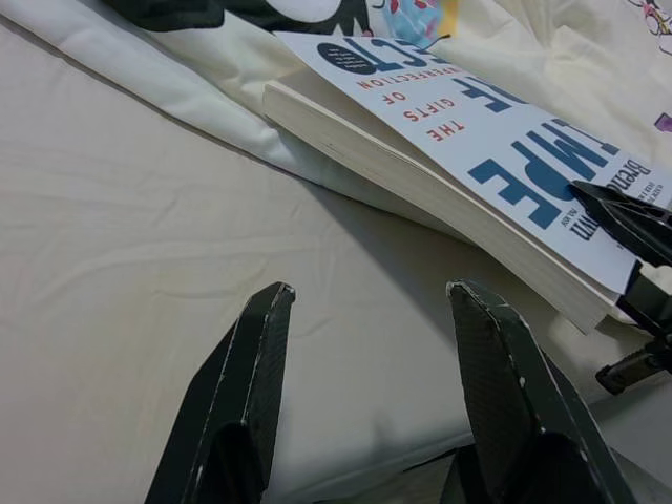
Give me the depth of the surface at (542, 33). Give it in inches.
That's 14.3 inches.
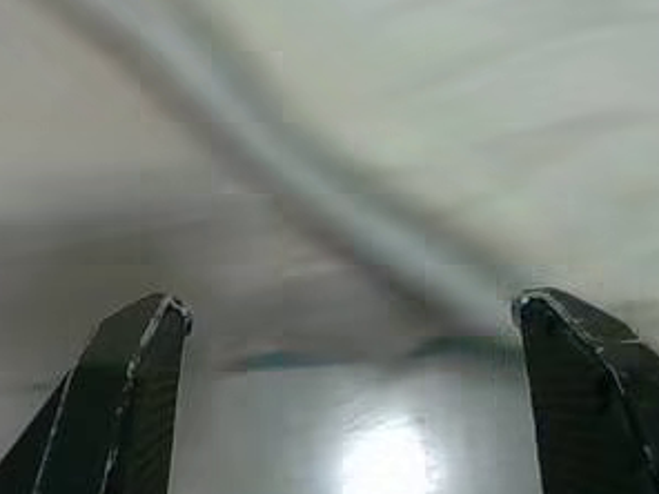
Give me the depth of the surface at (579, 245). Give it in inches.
That's 12.0 inches.
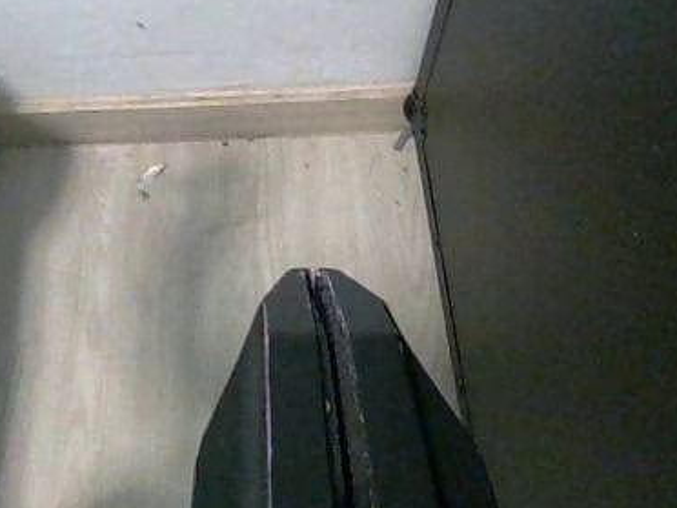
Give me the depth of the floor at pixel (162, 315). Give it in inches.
That's 30.2 inches.
